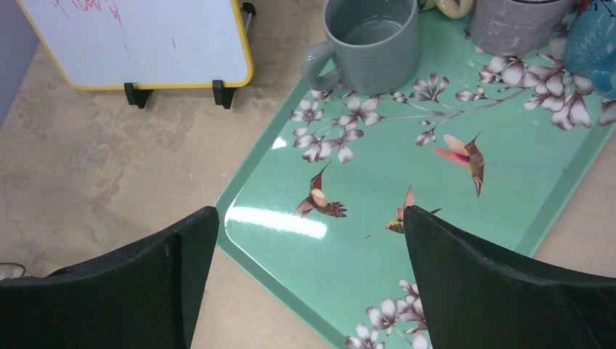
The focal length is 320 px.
<question>Would a small pan to the left move the blue mug @ (589, 61) closer to the edge of the picture?</question>
<answer>Yes.</answer>
<question>From the viewpoint of someone looking back toward the camera, is the blue mug @ (589, 61) on their right or left?</question>
<answer>Left.</answer>
